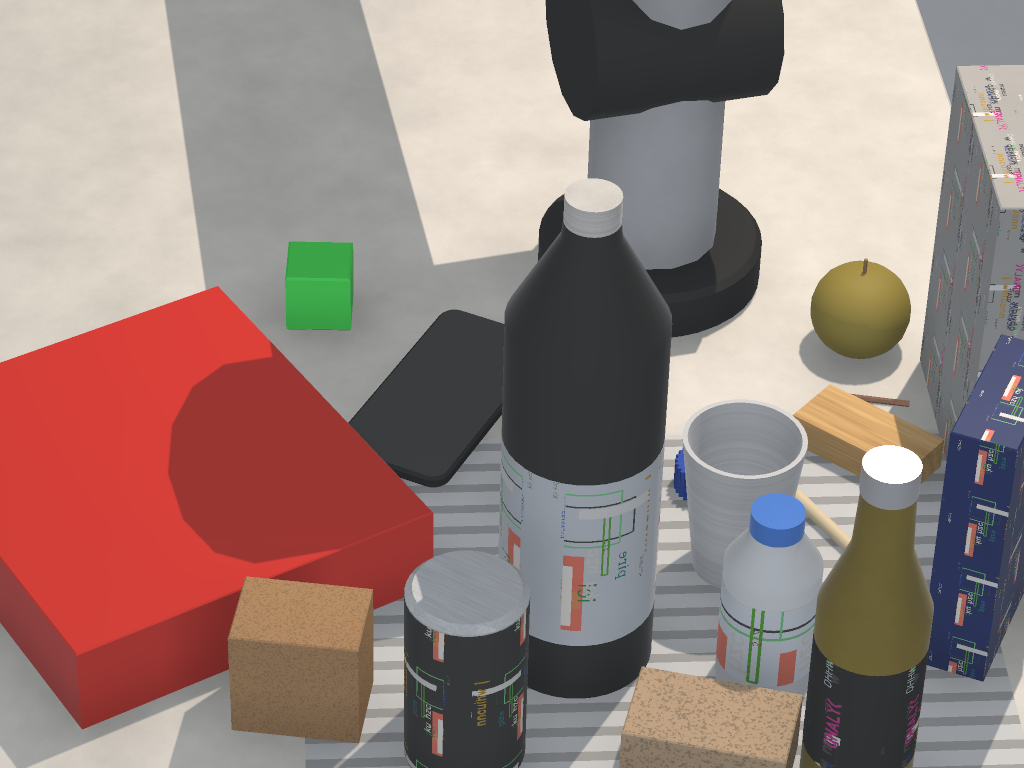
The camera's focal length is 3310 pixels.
The block at (861, 430) appears at a camera distance of two hundred centimetres.
Looking through the camera, the box at (177, 500) is about one hundred eighty-eight centimetres away.
For the point at (538, 46) versus the bottle at (585, 449), the deeper object is the point at (538, 46).
Measured from the camera, the cup at (735, 472) is one hundred ninety-three centimetres away.
The distance between the camera and the point at (43, 740) comes out to one hundred eighty-one centimetres.
The point at (563, 355) lies at roughly one hundred seventy centimetres from the camera.
